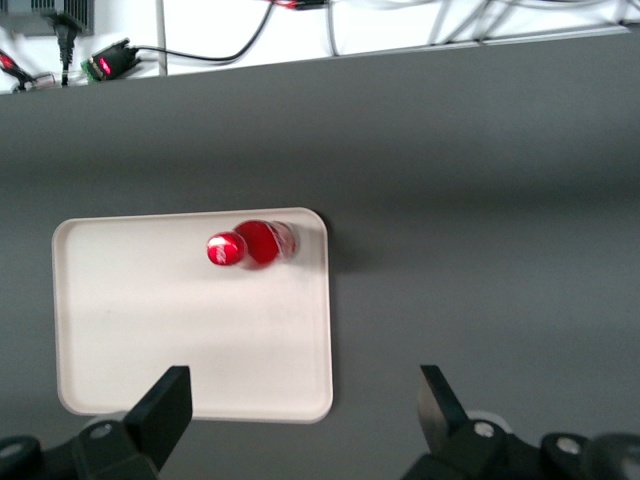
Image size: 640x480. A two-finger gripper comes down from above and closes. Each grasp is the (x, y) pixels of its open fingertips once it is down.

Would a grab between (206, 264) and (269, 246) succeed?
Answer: Yes

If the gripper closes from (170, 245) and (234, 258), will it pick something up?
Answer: No

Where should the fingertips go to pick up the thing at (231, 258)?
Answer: [[232, 220], [239, 275]]

